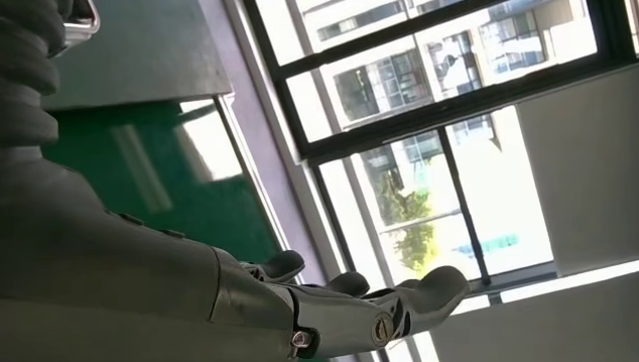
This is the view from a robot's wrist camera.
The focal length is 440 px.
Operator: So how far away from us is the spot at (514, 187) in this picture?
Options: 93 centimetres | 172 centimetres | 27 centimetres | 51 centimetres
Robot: 172 centimetres
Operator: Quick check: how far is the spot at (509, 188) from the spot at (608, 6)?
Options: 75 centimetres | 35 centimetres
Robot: 75 centimetres
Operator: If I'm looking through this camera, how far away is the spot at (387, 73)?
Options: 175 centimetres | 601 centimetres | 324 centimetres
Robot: 175 centimetres
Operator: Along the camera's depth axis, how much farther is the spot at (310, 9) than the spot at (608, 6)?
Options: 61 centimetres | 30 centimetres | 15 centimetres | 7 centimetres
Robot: 30 centimetres
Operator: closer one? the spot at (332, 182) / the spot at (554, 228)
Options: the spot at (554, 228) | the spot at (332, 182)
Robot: the spot at (554, 228)
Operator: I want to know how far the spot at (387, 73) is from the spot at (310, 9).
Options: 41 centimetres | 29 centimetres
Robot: 41 centimetres
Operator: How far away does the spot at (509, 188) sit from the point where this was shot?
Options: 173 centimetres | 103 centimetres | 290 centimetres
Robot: 173 centimetres
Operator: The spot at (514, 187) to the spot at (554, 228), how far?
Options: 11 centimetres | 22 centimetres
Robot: 22 centimetres
